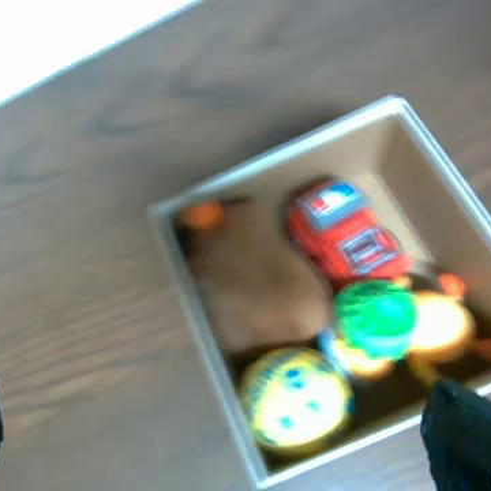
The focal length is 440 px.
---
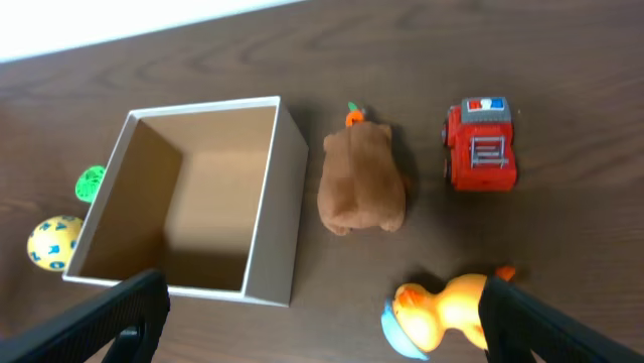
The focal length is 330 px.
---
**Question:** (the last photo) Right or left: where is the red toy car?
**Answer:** right

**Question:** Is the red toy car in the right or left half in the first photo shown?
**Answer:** right

